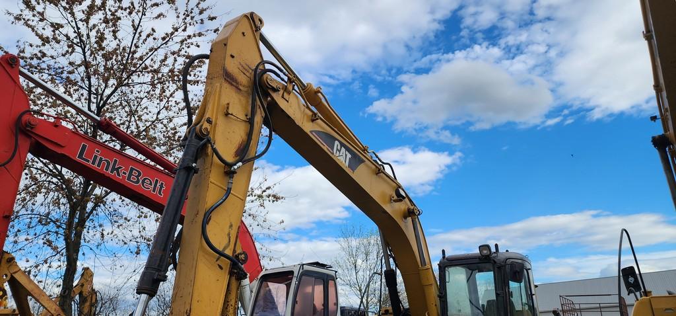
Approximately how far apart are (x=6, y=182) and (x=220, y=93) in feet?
8.35

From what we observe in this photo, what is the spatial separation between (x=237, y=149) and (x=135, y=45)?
10363 mm

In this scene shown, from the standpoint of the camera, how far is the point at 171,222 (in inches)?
146

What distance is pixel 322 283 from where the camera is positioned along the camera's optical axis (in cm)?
681

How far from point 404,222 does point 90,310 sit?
20.3 ft

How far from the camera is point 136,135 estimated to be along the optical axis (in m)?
13.3

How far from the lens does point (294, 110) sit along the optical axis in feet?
17.5

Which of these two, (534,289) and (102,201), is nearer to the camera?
(534,289)

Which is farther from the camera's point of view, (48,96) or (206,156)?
(48,96)

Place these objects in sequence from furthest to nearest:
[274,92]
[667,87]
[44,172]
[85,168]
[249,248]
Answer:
[44,172], [249,248], [85,168], [274,92], [667,87]

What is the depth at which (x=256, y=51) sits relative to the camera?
16.4 ft

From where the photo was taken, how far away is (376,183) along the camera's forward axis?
6613 millimetres

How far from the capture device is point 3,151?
5.09 meters

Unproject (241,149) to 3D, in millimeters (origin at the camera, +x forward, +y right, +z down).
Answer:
(4445, -870, -80)

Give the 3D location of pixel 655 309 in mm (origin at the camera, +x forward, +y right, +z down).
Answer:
(4582, 2942, 1405)

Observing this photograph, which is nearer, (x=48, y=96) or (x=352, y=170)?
(x=352, y=170)

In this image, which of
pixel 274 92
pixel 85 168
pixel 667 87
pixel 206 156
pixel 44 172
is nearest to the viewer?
pixel 667 87

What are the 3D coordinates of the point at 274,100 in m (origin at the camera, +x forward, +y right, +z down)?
(5.00, -0.64, -0.58)

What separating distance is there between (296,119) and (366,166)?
57.7 inches

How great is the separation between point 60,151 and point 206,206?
2.76 metres

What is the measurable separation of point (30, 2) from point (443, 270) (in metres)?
11.9

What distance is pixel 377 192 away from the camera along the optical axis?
6.61 m

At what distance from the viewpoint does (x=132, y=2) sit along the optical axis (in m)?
13.1
